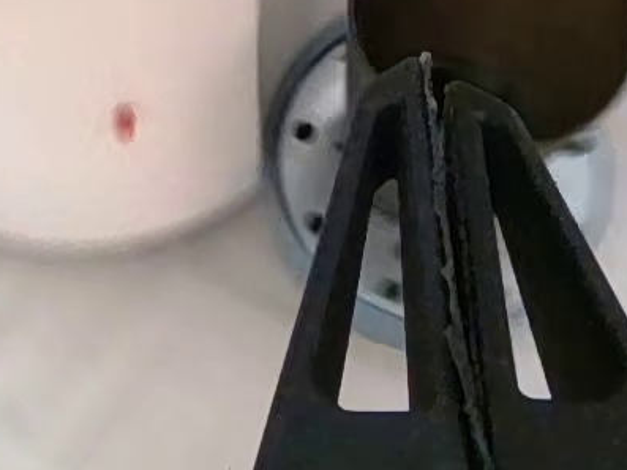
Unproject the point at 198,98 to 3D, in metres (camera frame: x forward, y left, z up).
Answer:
(0.291, 0.032, 0.039)

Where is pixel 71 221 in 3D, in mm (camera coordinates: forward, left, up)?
(356, 82, 5)

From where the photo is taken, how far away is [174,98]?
28.2cm

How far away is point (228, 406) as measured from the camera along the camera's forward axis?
0.39 m

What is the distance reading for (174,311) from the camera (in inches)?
15.73

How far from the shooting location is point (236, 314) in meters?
0.40

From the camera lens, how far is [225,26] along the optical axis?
0.858 ft

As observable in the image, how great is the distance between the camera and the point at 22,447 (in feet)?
1.26

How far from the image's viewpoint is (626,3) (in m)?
0.26

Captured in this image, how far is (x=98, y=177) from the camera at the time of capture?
0.32 meters

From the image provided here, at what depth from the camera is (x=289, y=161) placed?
363 millimetres
